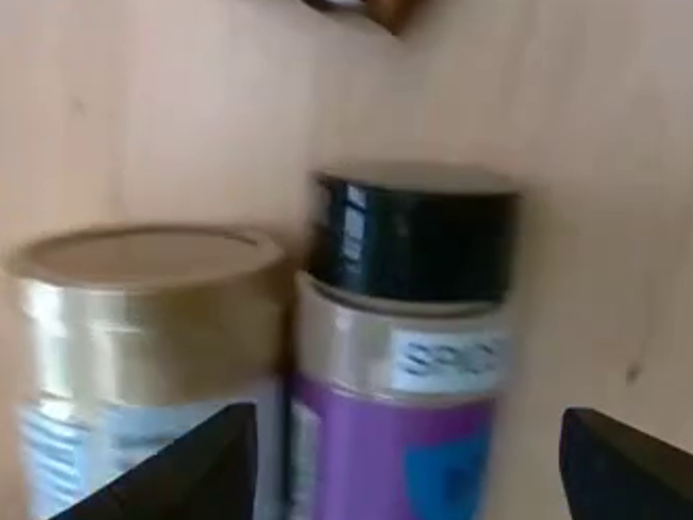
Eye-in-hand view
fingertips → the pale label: 5 centimetres
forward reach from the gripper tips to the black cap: 3 centimetres
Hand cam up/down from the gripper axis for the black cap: Up
